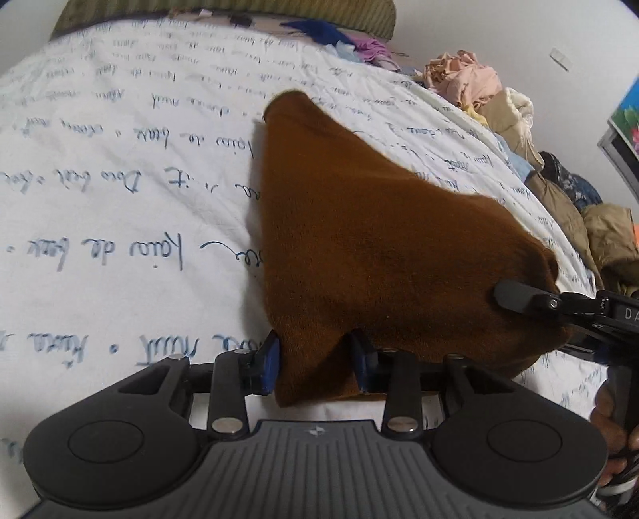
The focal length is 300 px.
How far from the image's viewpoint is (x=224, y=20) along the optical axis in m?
0.718

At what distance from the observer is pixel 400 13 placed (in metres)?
1.635

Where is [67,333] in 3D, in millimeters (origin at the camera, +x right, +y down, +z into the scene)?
(-134, 38, 117)

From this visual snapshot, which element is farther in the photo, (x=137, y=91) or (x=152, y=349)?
(x=137, y=91)

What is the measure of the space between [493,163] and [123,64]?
63.6 centimetres

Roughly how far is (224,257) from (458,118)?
620 mm

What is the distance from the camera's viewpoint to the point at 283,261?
15.9cm

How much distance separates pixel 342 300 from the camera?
0.476 feet

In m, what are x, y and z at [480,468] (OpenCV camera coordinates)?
(0.032, 0.040, 0.042)

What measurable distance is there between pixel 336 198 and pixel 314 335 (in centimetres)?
8.6

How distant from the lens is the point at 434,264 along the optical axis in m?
0.172

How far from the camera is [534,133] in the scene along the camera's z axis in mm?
1516

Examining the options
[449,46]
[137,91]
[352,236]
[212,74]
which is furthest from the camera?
[449,46]

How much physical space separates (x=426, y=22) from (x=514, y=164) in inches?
73.79

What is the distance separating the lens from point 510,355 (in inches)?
5.69

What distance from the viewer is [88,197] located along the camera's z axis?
6.50 inches

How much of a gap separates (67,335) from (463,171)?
51.0cm

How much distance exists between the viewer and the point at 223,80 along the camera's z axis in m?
0.322

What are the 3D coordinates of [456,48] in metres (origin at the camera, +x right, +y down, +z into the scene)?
(1.010, -1.530, 1.557)

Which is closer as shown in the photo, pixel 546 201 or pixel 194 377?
pixel 194 377

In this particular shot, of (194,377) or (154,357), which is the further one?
(154,357)

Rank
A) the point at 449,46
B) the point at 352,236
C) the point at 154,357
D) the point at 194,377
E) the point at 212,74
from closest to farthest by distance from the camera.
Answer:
the point at 194,377 → the point at 154,357 → the point at 352,236 → the point at 212,74 → the point at 449,46

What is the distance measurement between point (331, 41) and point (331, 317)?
107.9 centimetres
